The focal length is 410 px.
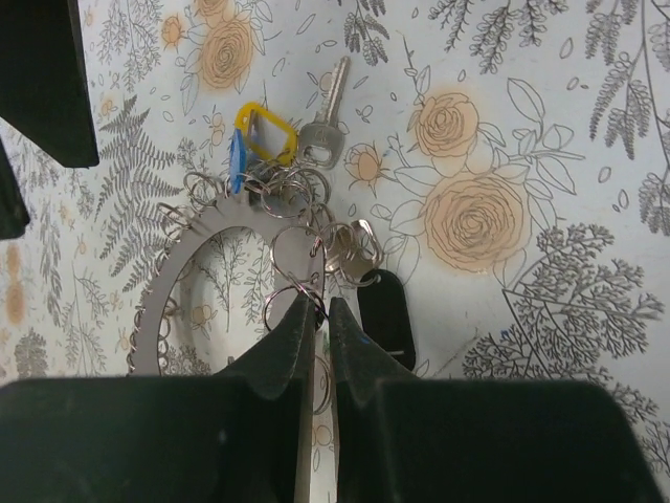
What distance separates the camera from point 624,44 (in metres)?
0.137

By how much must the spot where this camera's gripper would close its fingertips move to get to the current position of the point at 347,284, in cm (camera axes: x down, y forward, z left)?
(-0.5, 3.7, -1.1)

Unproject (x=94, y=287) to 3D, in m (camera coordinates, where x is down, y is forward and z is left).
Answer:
(0.024, 0.305, 0.174)

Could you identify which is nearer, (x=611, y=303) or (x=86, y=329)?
(x=611, y=303)

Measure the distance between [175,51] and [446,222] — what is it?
20.8 cm

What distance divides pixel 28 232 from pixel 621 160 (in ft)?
1.417

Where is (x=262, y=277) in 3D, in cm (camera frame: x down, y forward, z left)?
(1.2, 21.8, 3.4)

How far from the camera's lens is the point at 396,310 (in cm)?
17.4

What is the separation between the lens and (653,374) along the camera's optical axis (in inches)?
5.16

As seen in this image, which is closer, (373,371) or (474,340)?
(373,371)

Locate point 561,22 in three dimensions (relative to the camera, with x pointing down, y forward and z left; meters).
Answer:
(-0.084, 0.146, -0.085)

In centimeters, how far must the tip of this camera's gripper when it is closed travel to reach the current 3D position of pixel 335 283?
4.1

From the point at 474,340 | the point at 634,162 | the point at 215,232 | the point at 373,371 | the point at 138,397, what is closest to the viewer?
the point at 138,397

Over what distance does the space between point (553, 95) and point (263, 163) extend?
12.9cm

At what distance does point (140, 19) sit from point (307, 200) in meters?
0.199

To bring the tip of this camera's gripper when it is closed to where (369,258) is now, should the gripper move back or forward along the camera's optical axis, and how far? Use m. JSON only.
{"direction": "forward", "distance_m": 0.033}

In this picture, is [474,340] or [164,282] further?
[164,282]

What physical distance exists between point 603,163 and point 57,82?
0.198 metres

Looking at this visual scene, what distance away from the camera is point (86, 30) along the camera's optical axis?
31.7 cm

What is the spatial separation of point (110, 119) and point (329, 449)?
10.60 inches

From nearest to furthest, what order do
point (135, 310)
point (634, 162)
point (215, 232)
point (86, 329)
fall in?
point (634, 162), point (215, 232), point (135, 310), point (86, 329)

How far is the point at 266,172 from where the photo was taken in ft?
0.670

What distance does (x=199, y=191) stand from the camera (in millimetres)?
245

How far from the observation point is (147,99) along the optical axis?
10.82 inches

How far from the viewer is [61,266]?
33.2 cm

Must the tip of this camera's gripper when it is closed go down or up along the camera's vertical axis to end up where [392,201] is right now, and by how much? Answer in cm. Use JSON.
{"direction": "up", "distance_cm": 4.1}

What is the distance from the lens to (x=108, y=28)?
30.1 cm
